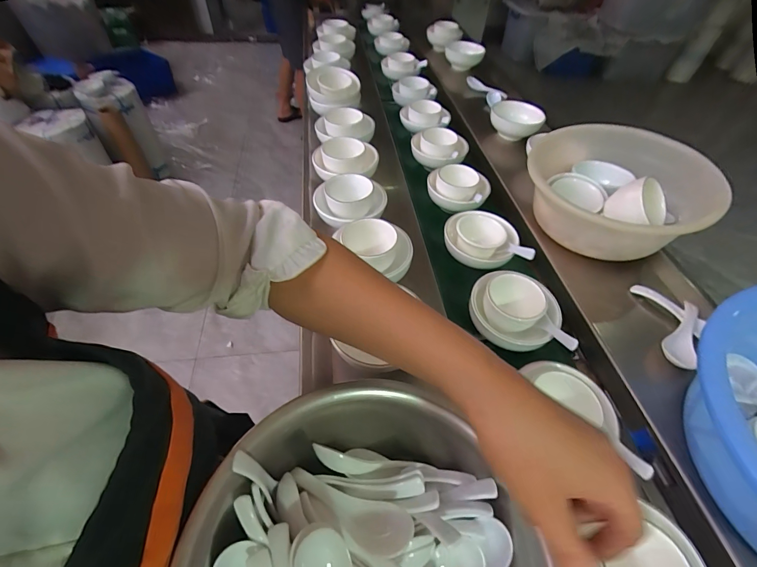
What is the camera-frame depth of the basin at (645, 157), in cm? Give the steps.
Opposite edges: (532, 196), (733, 196)
Physical span across the line of sight ≈ 32.6 cm
Apparent span = 733 - 532 = 201 px
Focal length ≈ 360 px
Distance = focal length * physical span / apparent span = 360 * 32.6 / 201 = 58.4 cm
